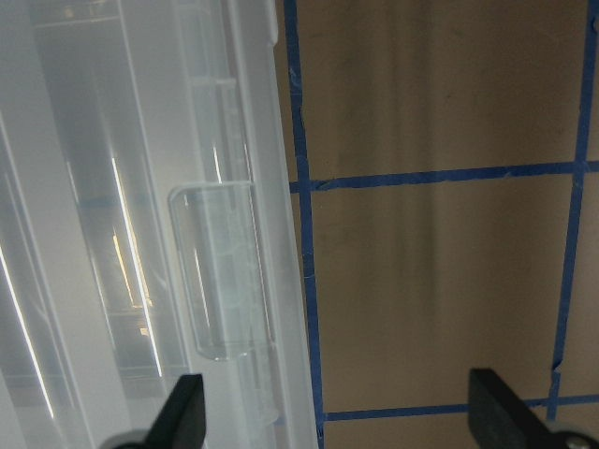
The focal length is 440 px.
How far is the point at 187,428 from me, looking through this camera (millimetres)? Approximately 125 millimetres
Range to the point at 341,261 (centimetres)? Approximately 39 centimetres
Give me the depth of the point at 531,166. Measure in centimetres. Approximately 37 centimetres
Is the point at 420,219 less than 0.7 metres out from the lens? Yes
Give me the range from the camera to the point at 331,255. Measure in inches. Approximately 15 inches
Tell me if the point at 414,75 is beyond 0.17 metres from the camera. Yes
